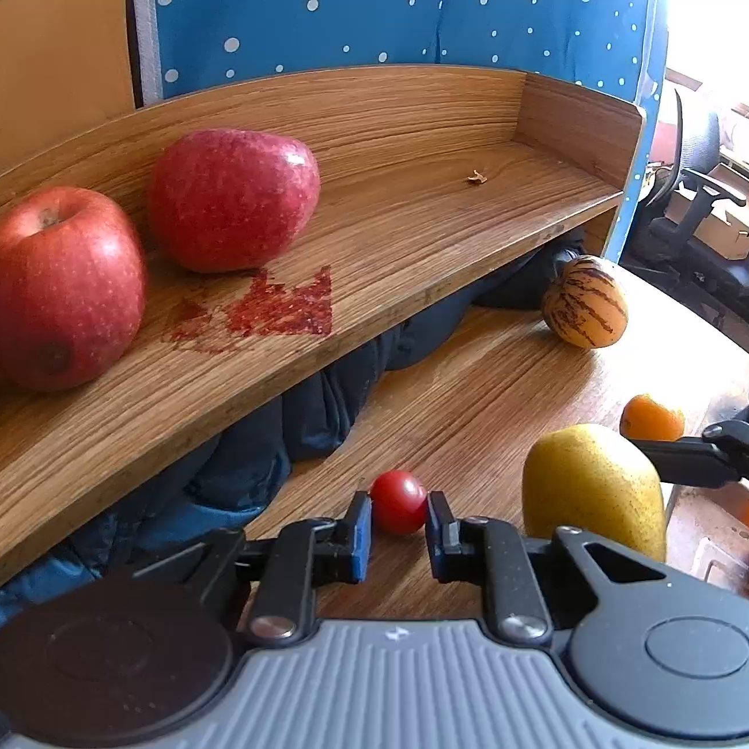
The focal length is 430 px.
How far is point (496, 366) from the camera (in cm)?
23.5
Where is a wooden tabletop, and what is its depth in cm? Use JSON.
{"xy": [481, 392], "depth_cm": 22.2}
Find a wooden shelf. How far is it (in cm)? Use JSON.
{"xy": [452, 230], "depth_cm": 19.6}
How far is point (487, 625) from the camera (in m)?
0.06
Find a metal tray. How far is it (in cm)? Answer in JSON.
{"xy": [711, 553], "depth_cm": 16.2}
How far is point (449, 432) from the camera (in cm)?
20.4
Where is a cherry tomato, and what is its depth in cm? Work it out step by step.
Location: (397, 501)
Opposite edges: (396, 535), (399, 469)
Apparent size = sqrt((399 - 396)^2 + (535 - 469)^2) = 66 px
True size: about 2.6 cm
Distance from the camera = focal length * true size / apparent size = 430 * 2.6 / 66 = 16.9 cm
